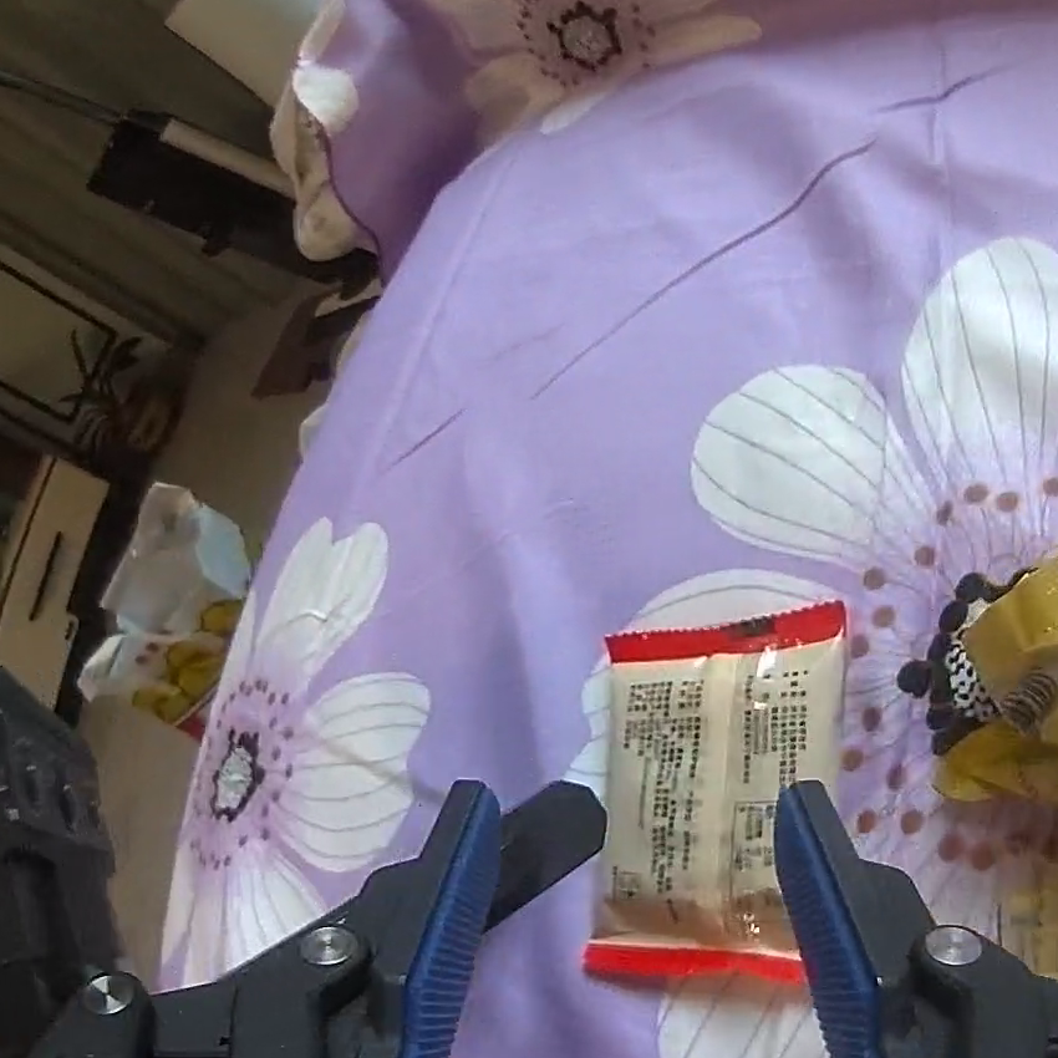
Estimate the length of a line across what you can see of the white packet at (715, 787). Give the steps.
Physical size: about 9.3 cm
Endpoints: (702, 972), (727, 623)
Size in pixels = sqrt((727 - 702)^2 + (972 - 623)^2) = 350 px
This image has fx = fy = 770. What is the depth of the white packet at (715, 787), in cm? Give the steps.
Depth = focal length * physical size / size in pixels = 770 * 9.3 / 350 = 20.5 cm
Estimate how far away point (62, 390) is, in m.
1.667
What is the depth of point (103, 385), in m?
1.731
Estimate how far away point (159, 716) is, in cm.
78.2
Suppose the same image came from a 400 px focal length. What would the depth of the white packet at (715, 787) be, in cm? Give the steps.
Depth = focal length * physical size / size in pixels = 400 * 9.3 / 350 = 10.6 cm
